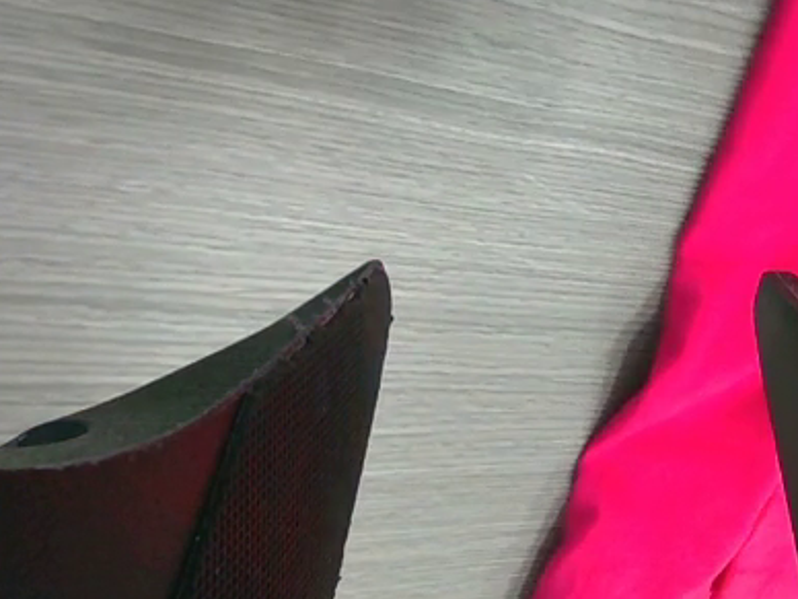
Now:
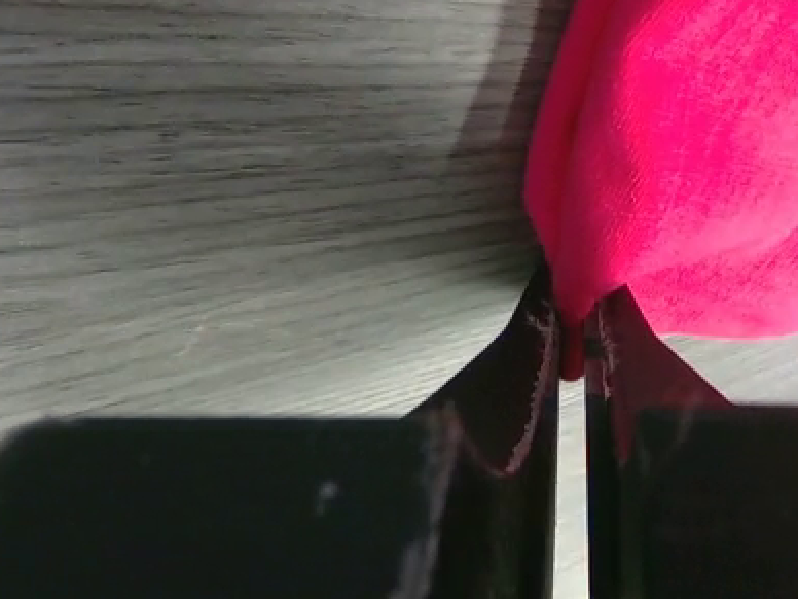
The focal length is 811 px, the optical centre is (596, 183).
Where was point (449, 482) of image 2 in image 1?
on the gripper
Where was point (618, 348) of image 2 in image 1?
on the gripper
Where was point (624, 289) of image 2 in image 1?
moved
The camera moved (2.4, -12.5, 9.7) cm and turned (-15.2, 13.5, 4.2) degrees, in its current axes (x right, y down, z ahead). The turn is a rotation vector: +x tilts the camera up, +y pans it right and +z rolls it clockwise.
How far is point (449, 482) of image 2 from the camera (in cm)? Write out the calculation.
In image 1: it moves with the camera, so can't triangulate
Estimated depth ≈ 3.4 cm
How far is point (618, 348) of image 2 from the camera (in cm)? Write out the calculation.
In image 1: it moves with the camera, so can't triangulate
Estimated depth ≈ 10.0 cm
